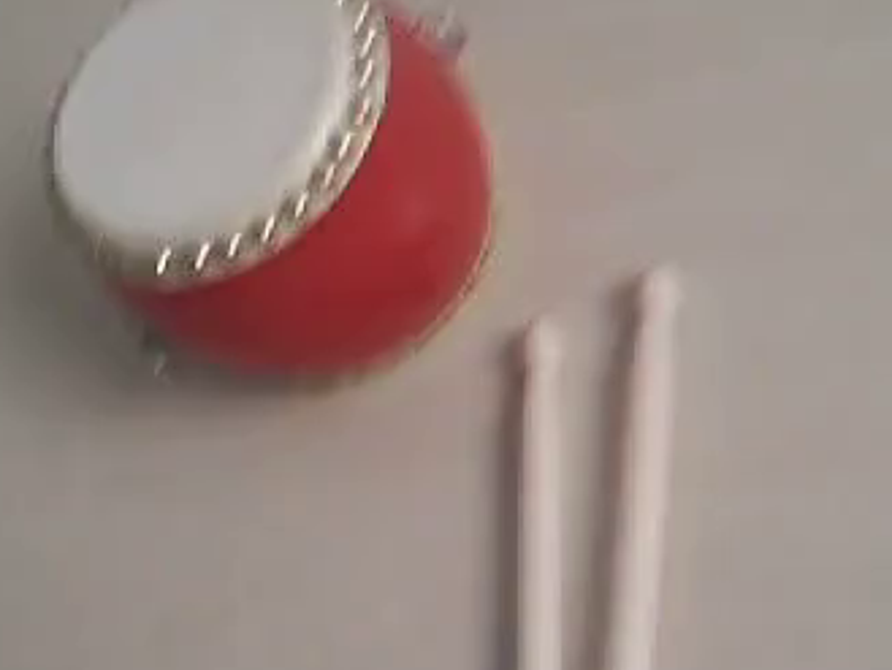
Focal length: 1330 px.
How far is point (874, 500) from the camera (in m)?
0.375
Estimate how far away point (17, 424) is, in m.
0.540
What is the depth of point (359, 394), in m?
0.469
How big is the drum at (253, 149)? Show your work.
Actual span ≈ 14.4 cm
Opposite edges: (110, 30), (449, 313)
Apparent span = √((449 − 110)² + (313 − 30)²) = 442 px
